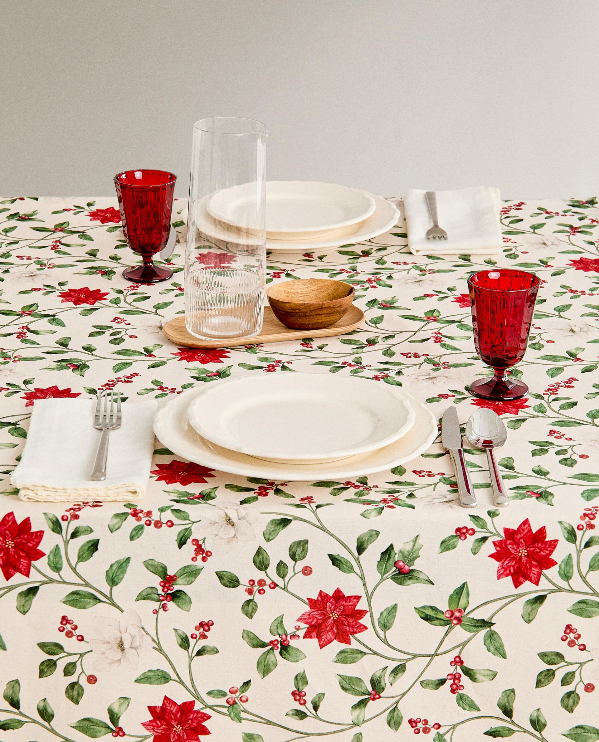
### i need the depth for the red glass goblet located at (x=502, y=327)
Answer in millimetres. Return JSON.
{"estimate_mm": 1348}

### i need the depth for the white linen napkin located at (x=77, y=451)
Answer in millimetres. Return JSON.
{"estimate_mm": 1229}

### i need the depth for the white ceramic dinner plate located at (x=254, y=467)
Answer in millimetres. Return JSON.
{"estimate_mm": 1198}

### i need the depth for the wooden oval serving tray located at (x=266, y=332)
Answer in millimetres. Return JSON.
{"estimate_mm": 1503}

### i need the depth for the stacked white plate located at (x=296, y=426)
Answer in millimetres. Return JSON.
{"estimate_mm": 1268}

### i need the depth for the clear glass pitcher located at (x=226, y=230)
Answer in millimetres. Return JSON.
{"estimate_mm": 1416}

